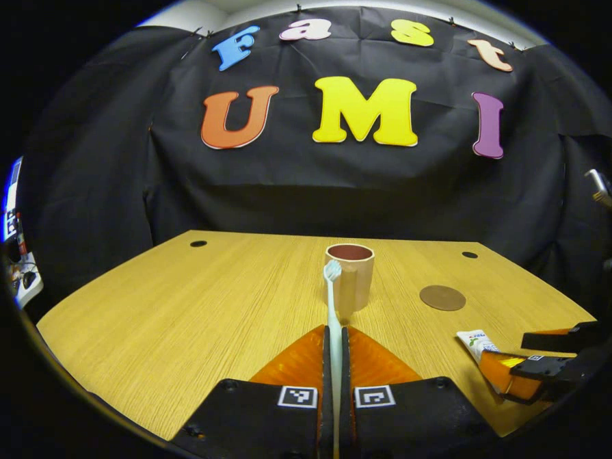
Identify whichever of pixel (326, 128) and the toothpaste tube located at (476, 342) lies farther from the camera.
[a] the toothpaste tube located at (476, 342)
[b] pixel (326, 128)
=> b
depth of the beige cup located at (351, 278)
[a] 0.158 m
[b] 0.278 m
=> b
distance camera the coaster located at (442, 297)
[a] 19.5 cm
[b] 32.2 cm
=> b
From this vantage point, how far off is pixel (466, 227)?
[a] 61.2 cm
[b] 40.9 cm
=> a
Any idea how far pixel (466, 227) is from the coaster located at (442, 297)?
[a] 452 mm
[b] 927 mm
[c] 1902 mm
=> a
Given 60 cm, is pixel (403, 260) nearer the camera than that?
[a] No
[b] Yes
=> b
